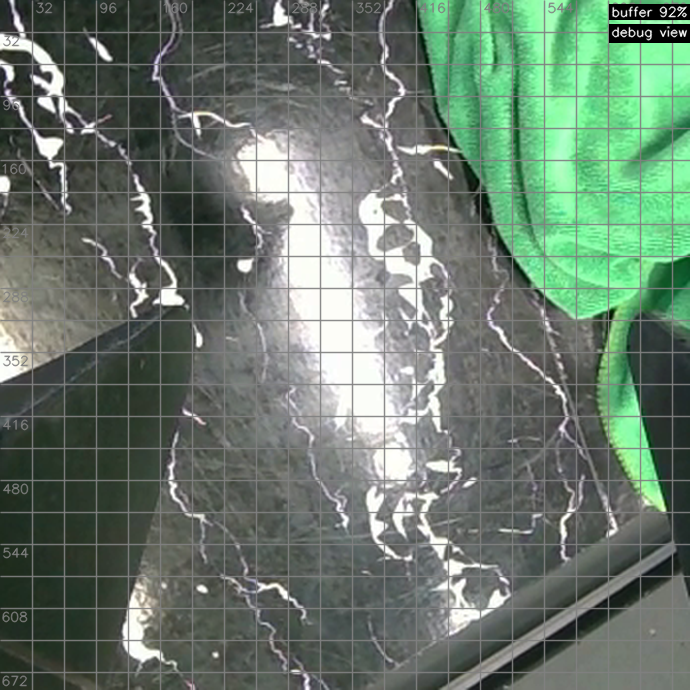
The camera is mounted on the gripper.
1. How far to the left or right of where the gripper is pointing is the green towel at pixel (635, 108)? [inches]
right: 3.5
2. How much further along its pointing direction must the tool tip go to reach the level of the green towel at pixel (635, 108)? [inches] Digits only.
6.2
